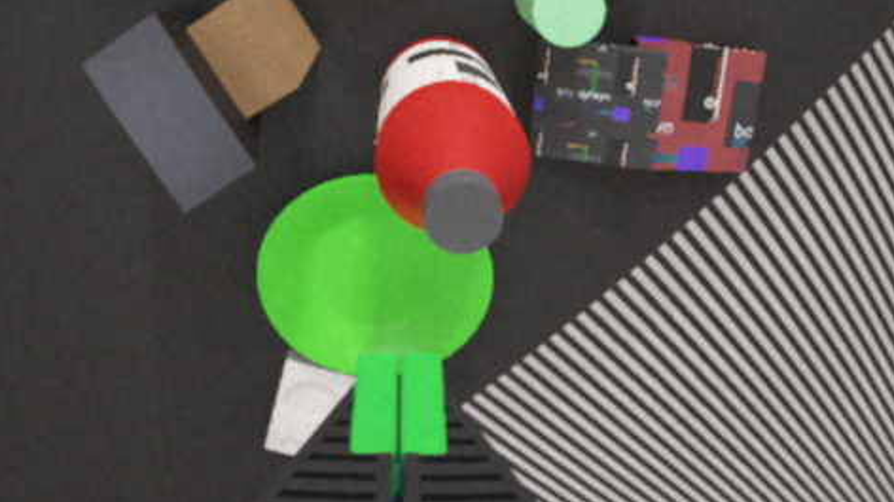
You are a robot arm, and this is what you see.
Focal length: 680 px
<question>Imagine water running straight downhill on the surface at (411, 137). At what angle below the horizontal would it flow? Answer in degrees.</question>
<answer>around 59 degrees</answer>
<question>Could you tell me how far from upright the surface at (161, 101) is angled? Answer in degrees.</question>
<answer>around 78 degrees</answer>
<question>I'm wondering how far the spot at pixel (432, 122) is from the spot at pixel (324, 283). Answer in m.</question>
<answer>around 0.219 m</answer>
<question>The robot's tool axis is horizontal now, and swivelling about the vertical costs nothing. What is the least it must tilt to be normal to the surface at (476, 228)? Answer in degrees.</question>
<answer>around 90 degrees</answer>
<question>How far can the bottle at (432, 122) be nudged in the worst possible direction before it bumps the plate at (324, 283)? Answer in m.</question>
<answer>around 0.018 m</answer>
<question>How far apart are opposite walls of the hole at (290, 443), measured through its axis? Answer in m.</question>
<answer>around 0.016 m</answer>
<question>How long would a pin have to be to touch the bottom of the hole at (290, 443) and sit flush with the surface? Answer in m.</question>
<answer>around 0.005 m</answer>
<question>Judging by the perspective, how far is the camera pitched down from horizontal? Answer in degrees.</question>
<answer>around 61 degrees</answer>
